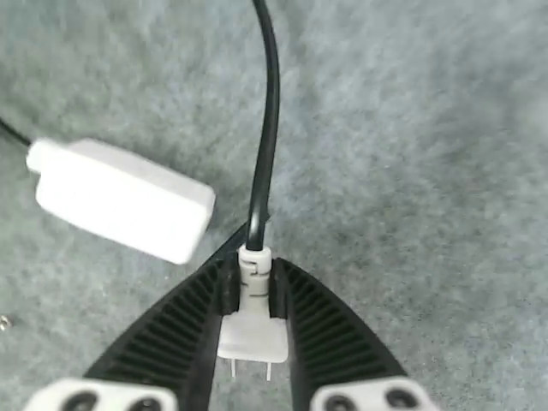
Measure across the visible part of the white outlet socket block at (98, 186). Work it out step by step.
True size ≈ 6.3 cm
Endpoints: (27, 160), (206, 227)
Apparent size = √((206 - 27)² + (227 - 160)²) = 191 px
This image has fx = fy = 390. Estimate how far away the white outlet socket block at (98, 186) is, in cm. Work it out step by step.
Depth = focal length × true size / apparent size = 390 × 6.3 / 191 = 12.9 cm
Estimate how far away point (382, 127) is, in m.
0.158
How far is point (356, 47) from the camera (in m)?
0.148
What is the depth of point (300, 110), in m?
0.150
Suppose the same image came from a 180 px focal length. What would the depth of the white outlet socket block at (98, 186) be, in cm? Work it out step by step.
Depth = focal length × true size / apparent size = 180 × 6.3 / 191 = 5.9 cm
